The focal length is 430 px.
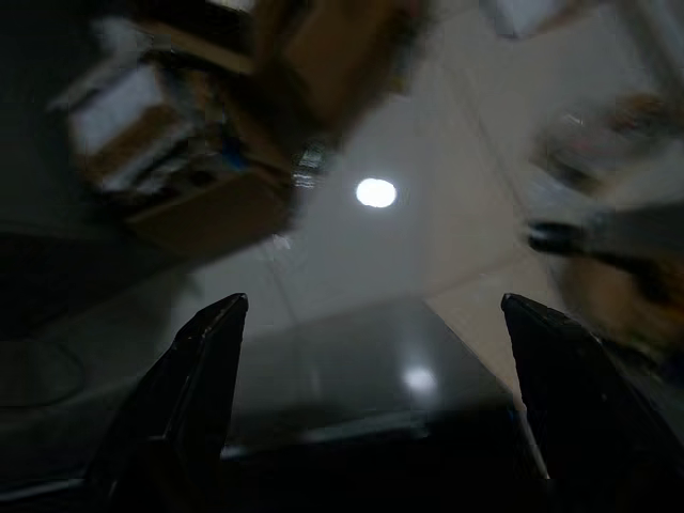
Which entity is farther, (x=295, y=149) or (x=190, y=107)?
(x=295, y=149)

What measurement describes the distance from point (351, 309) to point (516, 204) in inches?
16.86

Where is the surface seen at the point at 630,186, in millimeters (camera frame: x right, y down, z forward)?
(593, -145, 882)

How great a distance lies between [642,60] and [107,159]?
1048mm

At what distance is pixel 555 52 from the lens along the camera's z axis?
910 millimetres

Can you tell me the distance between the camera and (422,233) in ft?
3.124

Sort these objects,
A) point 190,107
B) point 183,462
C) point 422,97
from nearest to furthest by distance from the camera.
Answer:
1. point 183,462
2. point 190,107
3. point 422,97

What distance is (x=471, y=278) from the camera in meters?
0.931

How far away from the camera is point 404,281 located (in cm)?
95.8

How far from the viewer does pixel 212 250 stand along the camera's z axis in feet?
3.388

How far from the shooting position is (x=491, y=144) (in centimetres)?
92.9

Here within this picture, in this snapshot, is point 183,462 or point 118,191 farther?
point 118,191

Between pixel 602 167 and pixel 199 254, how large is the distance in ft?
2.901

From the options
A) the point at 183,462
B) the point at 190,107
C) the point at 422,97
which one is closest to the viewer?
the point at 183,462

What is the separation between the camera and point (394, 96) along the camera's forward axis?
0.966m

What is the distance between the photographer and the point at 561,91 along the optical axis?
90.7cm

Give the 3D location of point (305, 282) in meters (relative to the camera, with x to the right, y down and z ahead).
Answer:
(-0.091, 0.061, 1.000)

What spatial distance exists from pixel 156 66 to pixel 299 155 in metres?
0.356

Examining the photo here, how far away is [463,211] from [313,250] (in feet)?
1.139

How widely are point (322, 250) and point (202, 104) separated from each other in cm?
42.3

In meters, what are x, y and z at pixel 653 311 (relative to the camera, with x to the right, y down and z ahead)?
(0.611, 0.109, 0.839)

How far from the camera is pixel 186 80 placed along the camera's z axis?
2.332 feet

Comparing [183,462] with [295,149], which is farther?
[295,149]
